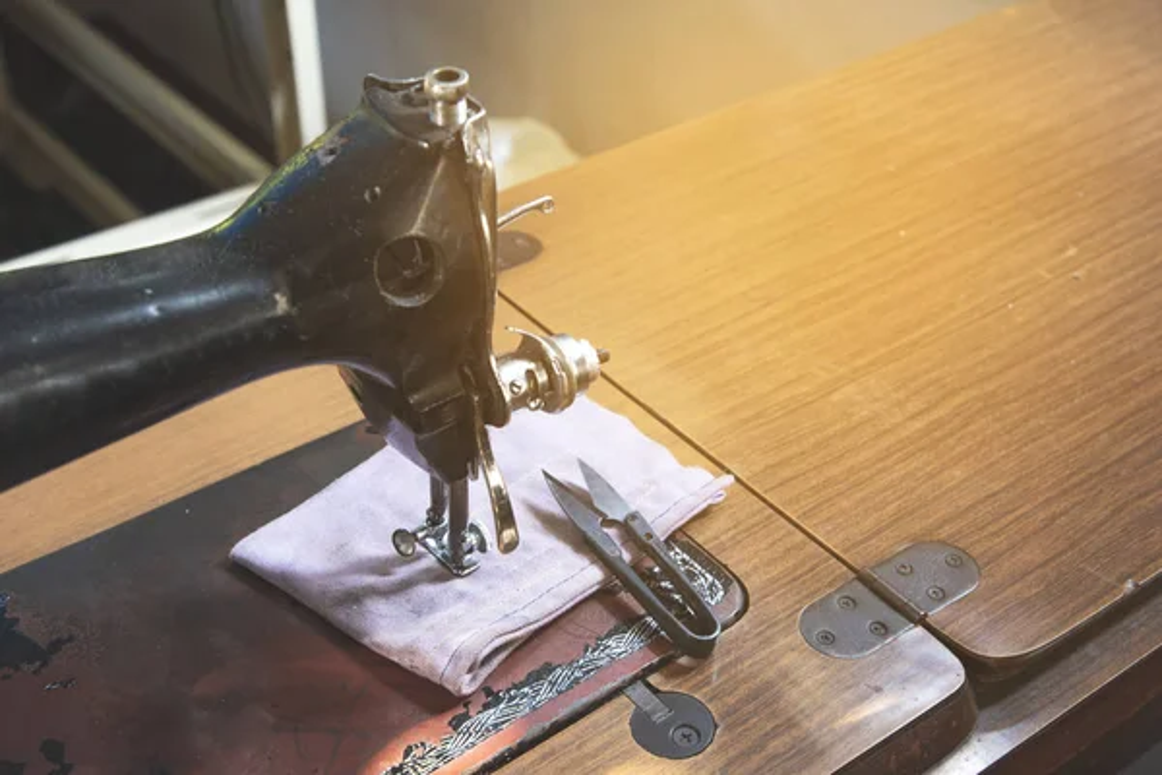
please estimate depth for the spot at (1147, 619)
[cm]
about 87 centimeters
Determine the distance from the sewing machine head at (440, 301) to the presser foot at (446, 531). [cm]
about 13 centimeters
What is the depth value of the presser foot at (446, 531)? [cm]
about 86 centimeters
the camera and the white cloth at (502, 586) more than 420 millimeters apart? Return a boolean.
true
